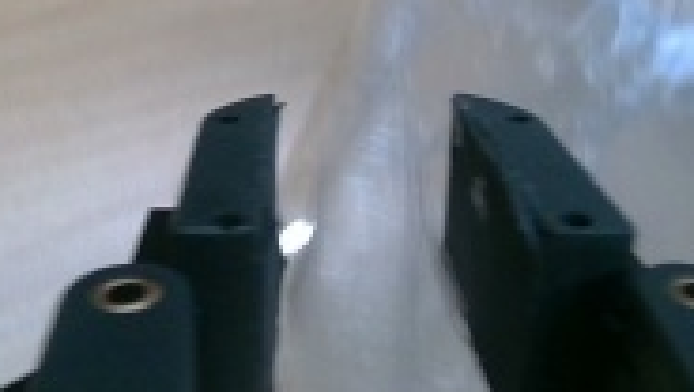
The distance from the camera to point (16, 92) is 25 cm.
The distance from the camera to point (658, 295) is 7 cm.
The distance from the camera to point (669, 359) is 6 cm.
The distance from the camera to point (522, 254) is 8 cm.
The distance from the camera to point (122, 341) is 6 cm.
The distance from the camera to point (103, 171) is 24 cm.
